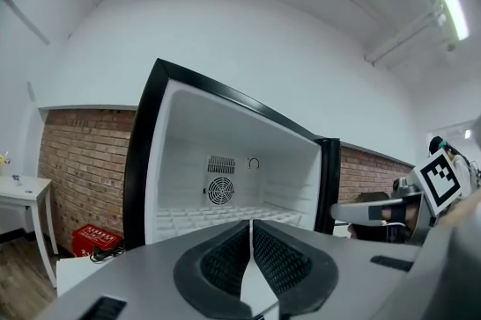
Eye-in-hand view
Q1. In this image, is the round fan grille narrower than 1.6 inches?
A1. no

